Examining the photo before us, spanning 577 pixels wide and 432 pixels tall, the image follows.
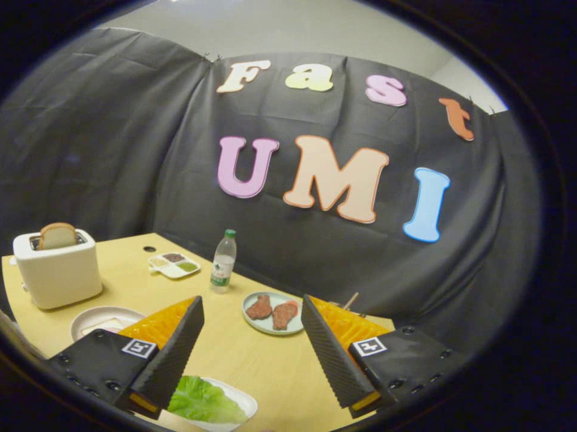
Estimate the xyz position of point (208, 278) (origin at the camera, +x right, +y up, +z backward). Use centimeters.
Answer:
(-27.9, -25.6, -63.0)

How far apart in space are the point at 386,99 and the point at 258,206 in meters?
0.84

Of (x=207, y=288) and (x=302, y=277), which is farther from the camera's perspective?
(x=302, y=277)

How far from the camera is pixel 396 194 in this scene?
2.242 feet

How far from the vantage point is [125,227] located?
80.0 centimetres

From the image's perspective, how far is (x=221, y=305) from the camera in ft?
1.62

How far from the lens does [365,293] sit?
71.0 cm

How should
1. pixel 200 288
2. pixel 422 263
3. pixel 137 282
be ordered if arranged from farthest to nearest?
pixel 422 263
pixel 200 288
pixel 137 282

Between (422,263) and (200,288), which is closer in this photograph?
(200,288)

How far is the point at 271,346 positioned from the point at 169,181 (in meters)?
1.00

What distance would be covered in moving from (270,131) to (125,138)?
76.0 centimetres

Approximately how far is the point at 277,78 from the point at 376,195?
0.82m

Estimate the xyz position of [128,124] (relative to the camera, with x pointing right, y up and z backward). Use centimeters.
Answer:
(-80.2, 57.7, -66.3)

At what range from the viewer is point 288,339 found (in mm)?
423

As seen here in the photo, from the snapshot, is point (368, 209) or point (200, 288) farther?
point (368, 209)

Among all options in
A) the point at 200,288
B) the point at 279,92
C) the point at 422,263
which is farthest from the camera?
the point at 279,92

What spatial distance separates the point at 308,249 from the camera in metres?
0.78

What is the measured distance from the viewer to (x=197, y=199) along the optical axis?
911mm

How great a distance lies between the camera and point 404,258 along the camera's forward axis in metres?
0.67

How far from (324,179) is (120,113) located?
3.561 feet

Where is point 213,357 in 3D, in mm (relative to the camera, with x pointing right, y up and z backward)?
(-143, -342, -285)

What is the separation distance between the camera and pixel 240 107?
0.84 m

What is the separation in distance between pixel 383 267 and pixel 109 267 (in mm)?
1000
